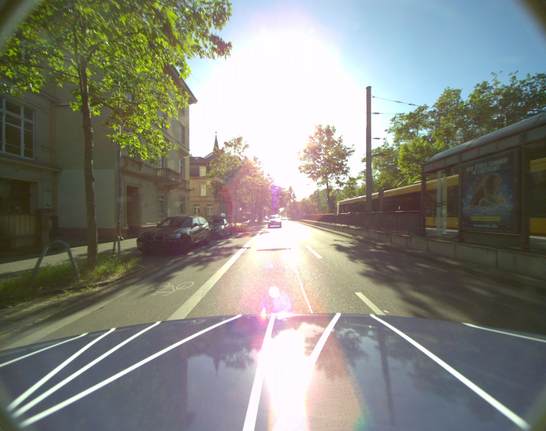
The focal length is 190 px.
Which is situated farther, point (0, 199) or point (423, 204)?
point (0, 199)

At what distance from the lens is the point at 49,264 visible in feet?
21.6

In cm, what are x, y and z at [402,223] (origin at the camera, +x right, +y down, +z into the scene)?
(528, 23, 791)

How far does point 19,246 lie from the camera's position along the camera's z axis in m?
7.49

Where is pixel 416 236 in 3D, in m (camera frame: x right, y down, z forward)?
(5.26, 0.68, 7.07)

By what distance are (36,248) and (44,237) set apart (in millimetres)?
485

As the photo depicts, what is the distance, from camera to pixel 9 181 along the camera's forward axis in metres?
9.69

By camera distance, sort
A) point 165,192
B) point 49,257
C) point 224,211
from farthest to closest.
point 224,211, point 165,192, point 49,257

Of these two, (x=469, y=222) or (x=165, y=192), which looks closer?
(x=469, y=222)

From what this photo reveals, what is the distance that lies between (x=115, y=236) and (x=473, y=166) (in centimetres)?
1636

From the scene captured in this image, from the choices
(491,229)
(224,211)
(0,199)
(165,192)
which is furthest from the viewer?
(224,211)

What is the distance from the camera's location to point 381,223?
9529 mm

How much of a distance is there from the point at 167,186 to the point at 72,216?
583 cm

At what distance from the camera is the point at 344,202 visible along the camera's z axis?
25.1 metres

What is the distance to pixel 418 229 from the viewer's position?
7.04 m

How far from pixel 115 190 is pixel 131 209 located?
231 centimetres

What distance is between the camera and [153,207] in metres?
15.2

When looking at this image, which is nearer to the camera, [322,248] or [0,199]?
[322,248]

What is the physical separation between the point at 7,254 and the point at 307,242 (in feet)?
40.1

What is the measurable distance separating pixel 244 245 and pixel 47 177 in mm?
12056

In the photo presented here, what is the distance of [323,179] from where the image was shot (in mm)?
20905

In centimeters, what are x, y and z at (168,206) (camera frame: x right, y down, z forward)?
(-950, -100, 1729)

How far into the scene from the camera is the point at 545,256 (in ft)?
12.4
